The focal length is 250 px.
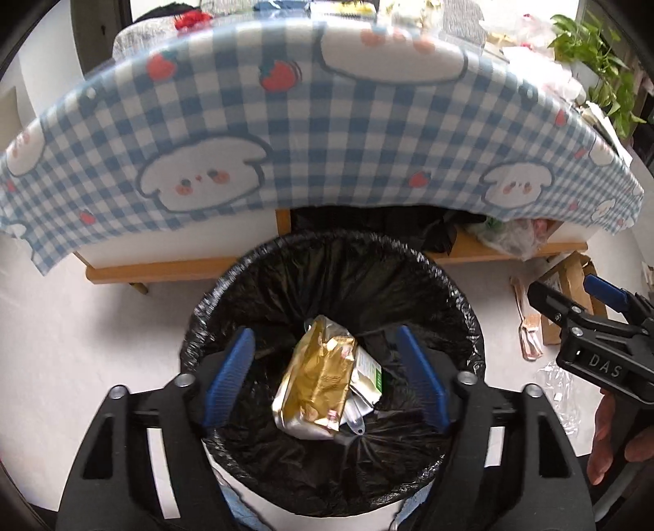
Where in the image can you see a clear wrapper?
(561, 392)

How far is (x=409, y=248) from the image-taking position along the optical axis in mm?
260

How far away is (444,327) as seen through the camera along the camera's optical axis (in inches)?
9.80

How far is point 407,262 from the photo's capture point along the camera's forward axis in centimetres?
26.5

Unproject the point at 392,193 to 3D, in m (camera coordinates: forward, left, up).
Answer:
(0.237, -0.067, 0.075)

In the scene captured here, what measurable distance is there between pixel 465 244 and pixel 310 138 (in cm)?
34.5

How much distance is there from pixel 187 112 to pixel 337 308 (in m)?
0.32

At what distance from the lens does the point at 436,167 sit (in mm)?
205

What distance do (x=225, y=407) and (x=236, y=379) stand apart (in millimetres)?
14

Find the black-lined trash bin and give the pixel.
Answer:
(461, 314)

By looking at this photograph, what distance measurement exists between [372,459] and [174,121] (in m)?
0.36

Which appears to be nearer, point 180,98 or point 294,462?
point 180,98

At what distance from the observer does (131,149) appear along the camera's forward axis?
0.14m

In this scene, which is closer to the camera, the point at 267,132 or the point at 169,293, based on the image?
the point at 267,132

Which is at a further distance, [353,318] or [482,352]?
[353,318]

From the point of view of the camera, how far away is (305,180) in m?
0.21

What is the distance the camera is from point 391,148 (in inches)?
7.32

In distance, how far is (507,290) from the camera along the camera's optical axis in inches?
21.27

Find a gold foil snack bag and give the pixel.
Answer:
[316, 383]

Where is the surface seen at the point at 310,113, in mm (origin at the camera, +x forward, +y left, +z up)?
(152, 10, 108)
